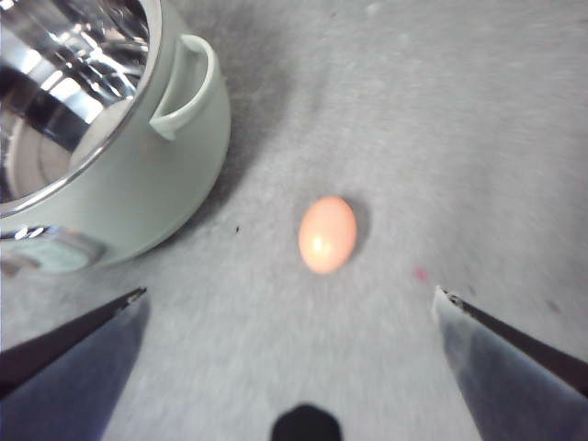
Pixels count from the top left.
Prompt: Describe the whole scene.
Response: The camera looks down at a grey surface with a single orange-brown egg near the middle. A pale green pot with a shiny metal inside is partly in view at the upper left. The dark-tipped fingers of a gripper reach in from the lower left and lower right.

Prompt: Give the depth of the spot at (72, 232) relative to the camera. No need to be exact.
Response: approx. 0.28 meters

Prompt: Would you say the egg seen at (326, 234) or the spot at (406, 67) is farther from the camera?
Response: the spot at (406, 67)

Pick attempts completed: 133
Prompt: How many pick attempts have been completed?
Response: 133 pick attempts

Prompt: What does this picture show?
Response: A brown egg lies on a grey surface near a pale green pot, with a gripper's fingers at the lower edges.

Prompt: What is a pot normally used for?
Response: It is used for cooking food, such as boiling or stewing it.

